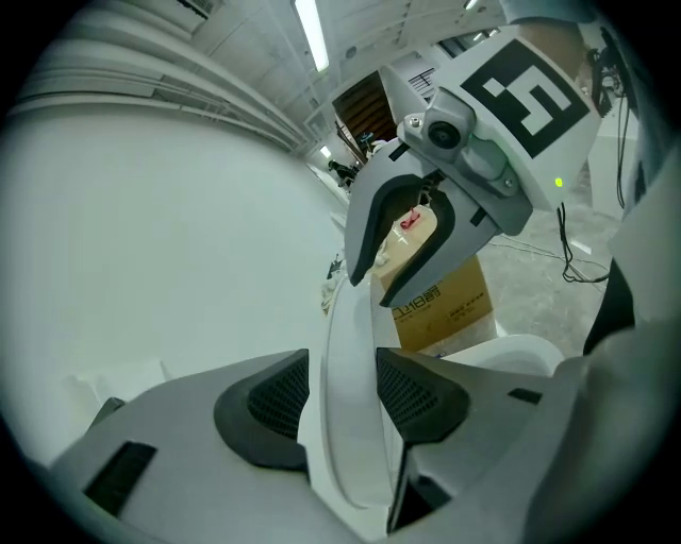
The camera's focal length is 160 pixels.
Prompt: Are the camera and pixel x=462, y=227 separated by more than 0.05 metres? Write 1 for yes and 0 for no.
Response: 1

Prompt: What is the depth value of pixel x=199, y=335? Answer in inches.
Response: Roughly 13.7 inches from the viewpoint.

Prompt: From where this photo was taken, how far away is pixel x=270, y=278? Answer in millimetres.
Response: Depth: 706 millimetres.

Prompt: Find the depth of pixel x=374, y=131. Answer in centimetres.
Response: Roughly 337.2 centimetres from the viewpoint.

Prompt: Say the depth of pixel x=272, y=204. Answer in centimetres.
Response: 112.7 centimetres.

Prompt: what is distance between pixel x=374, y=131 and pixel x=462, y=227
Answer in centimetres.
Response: 495.1 centimetres or so.

